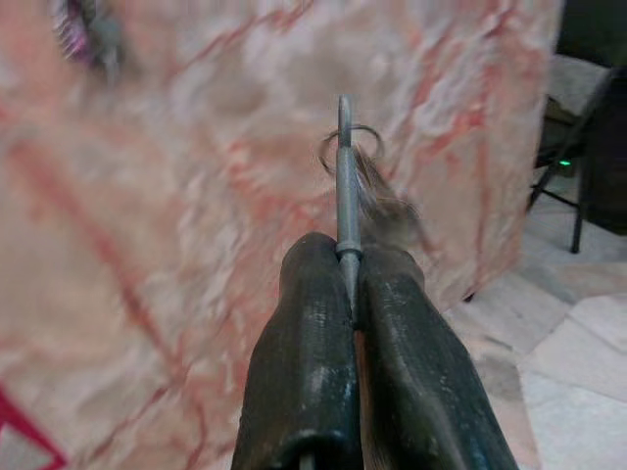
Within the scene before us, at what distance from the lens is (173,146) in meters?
0.391

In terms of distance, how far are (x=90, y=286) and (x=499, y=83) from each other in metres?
0.638

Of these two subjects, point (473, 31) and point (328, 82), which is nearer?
point (328, 82)

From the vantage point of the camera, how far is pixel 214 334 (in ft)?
1.679

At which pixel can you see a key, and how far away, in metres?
(344, 171), 0.114 metres

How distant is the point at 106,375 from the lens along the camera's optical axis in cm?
45.2

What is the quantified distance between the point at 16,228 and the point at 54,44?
0.161 m

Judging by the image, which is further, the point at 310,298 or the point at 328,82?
the point at 328,82

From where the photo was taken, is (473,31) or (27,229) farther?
(473,31)

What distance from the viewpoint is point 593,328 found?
3.332ft

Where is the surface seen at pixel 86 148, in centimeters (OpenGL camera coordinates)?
(-20.5, 7.7, -34.9)

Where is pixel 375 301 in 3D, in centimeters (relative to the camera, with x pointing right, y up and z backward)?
(1.0, -1.2, -6.9)

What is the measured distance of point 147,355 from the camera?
1.546 ft

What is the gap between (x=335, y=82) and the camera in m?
0.460

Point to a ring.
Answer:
[379, 142]

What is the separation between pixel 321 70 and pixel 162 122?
186mm

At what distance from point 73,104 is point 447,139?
1.613ft

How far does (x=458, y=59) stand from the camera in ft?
1.811

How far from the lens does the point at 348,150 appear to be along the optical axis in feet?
0.397
